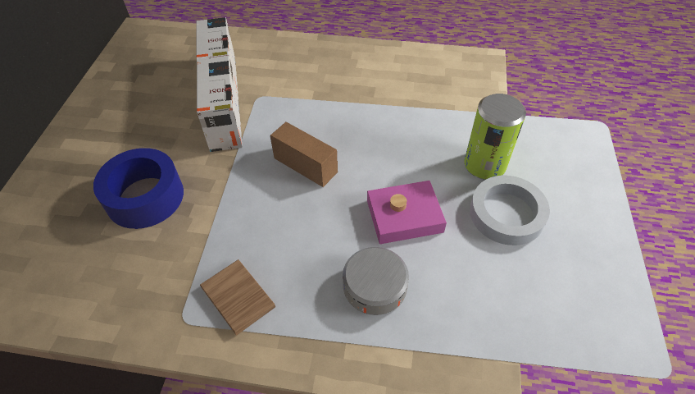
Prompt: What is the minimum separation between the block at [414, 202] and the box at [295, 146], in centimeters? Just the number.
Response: 6.9

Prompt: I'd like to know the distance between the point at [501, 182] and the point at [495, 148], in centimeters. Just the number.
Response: 5.7

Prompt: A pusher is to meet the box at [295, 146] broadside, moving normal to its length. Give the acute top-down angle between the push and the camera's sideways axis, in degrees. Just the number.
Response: 52

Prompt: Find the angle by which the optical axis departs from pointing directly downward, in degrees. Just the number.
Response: 38

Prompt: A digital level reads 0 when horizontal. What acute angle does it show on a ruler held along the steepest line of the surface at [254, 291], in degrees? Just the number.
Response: 0

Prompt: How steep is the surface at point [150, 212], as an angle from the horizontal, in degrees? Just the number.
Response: 90

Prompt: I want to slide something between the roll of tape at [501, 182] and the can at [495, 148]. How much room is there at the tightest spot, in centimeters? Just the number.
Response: 0.9

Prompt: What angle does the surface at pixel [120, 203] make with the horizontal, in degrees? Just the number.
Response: 0

